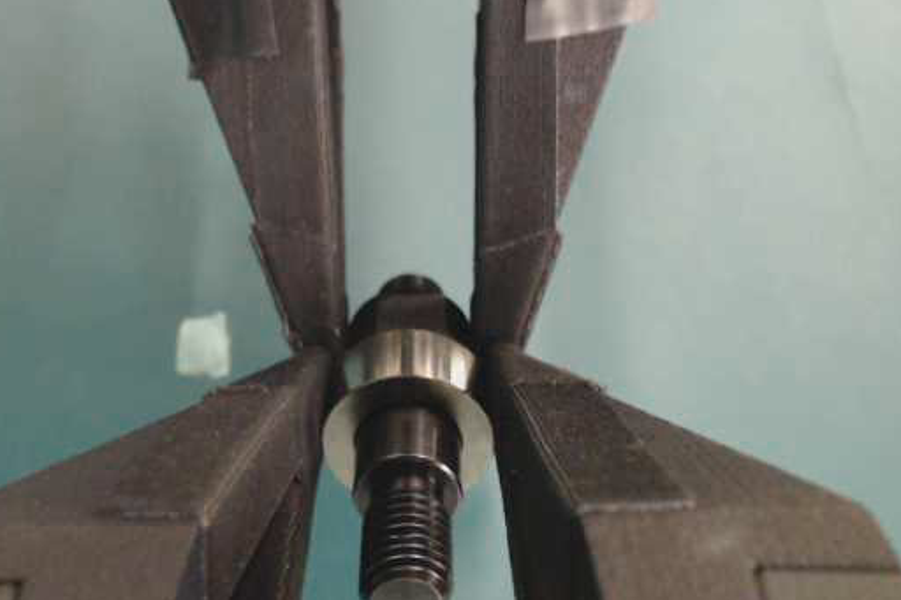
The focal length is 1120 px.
between the tiny pale square scrap and the silver washer which is further from camera
tiny pale square scrap
Please determine how far apart the silver washer at (342, 439) and the dark stepped shaft at (409, 525) are. Use cm. Round it.
2
